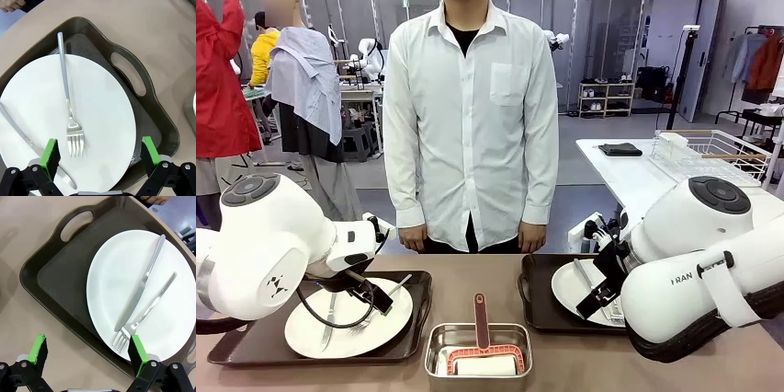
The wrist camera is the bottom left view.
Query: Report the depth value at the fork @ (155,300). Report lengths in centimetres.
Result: It's about 27.5 centimetres away.
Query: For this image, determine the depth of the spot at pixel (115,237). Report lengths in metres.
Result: 0.259 metres or so.
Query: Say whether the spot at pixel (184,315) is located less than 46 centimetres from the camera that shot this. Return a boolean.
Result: true
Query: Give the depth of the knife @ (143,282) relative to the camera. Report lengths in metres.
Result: The depth is 0.272 metres.
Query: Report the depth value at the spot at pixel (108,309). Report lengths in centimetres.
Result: About 24.5 centimetres from the camera.
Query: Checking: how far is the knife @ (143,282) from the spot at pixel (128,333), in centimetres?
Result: Best guess: 10.1 centimetres.
